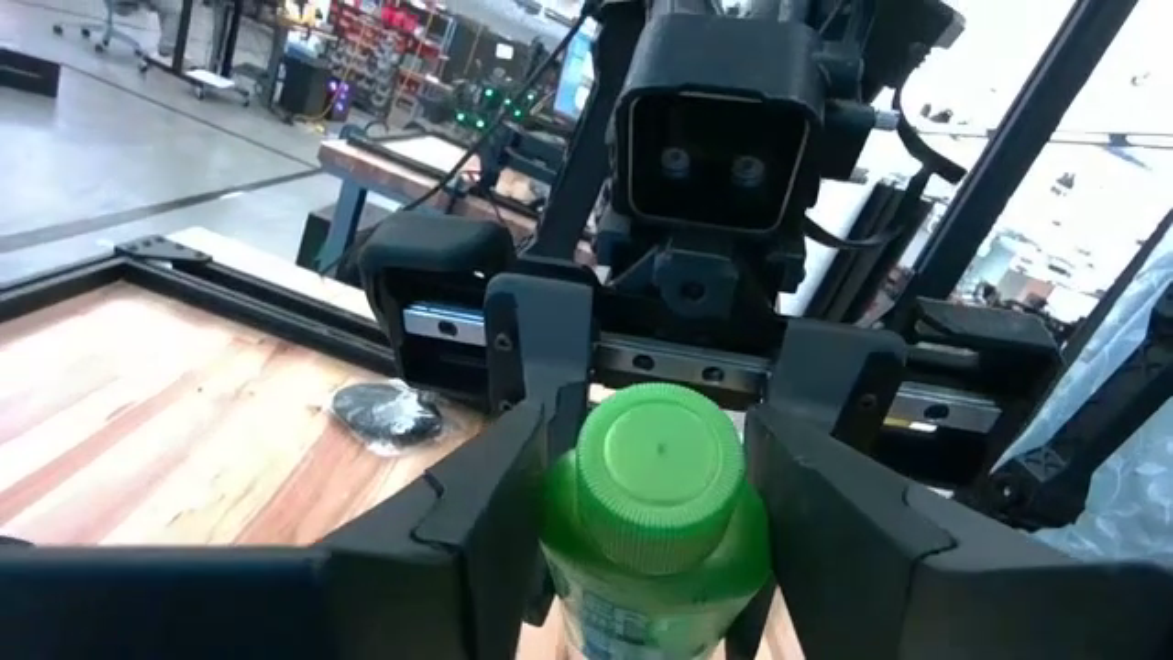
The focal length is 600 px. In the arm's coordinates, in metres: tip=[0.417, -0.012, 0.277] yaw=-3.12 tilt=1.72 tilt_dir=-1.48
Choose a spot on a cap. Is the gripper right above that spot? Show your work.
Cap: pixel (662, 457)
Where the gripper would land: (569, 602)
Gap right in the image ≈ -0.003 m
Gap up in the image ≈ -0.028 m, after correcting for the viewing angle (in raw pixels, the point is above the landing spot)
Image right, in the arm's axes = (cos(yaw), sin(yaw)) = (cos(-3.12), sin(-3.12)) = (-1.000, -0.022)
Image up, in the arm's axes = (-sin(yaw), cos(yaw)) = (0.022, -1.000)
Move = gap right × image right + gap up × image up = -0.003 × (-1.000, -0.022) + (-0.028) × (0.022, -1.000) = (0.002, 0.028) m
Goal = tip + move = (0.417, -0.012) + (0.002, 0.028) = (0.419, 0.016) m
Length of the move = √(0.002² + 0.028²) = 0.028 m
Lined up (within 0.02 m)? 0.028 ≥ 0.02, so no
